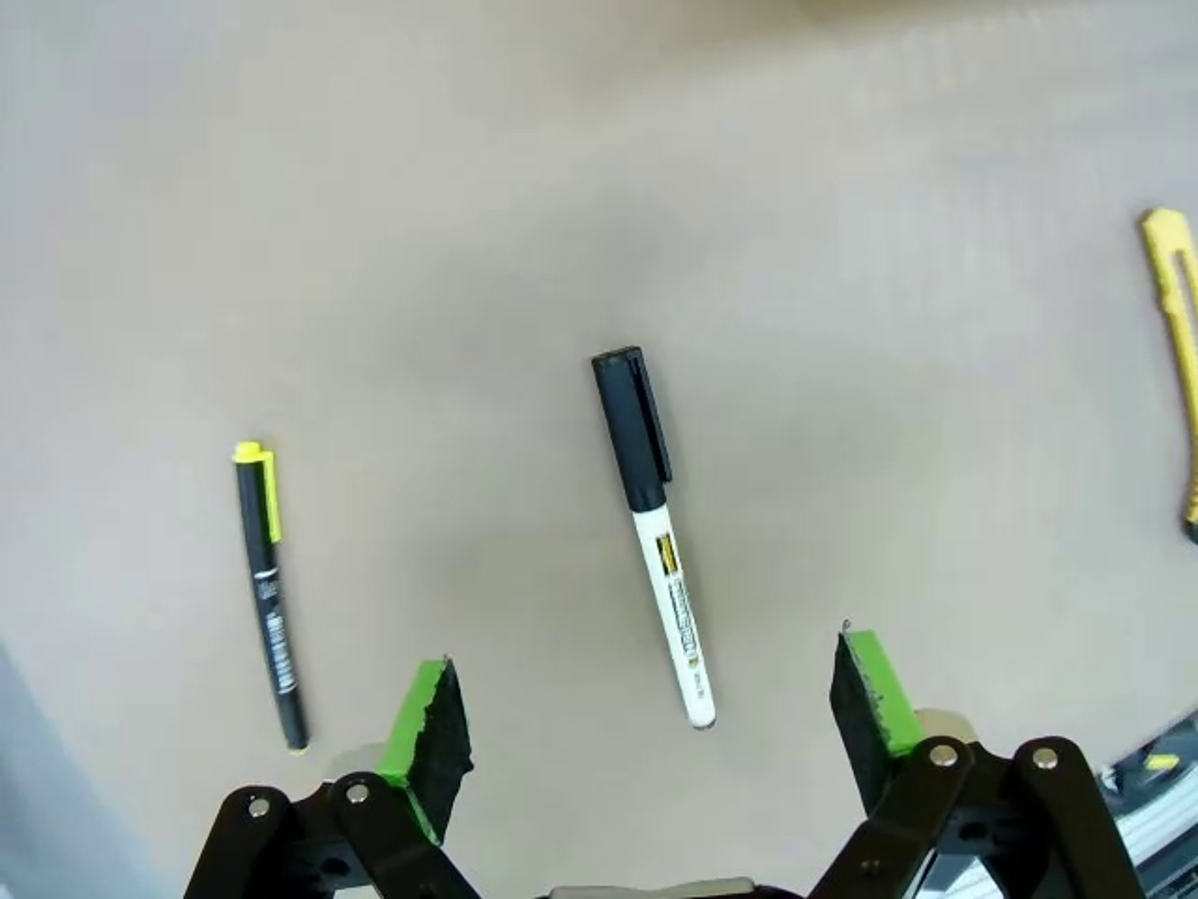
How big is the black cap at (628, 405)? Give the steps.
Real size ≈ 5.1 cm
Edges: (615, 350), (654, 508)
Size in the image = √((654 − 615)² + (508 − 350)²) = 163 px
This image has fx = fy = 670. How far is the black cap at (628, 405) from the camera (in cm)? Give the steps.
Distance = focal length × real size / size in the image = 670 × 5.1 / 163 = 21.0 cm
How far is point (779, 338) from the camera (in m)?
0.208
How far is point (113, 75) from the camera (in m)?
0.179
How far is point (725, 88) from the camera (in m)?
0.186
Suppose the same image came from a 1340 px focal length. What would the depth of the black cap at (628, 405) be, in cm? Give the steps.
Distance = focal length × real size / size in the image = 1340 × 5.1 / 163 = 41.9 cm
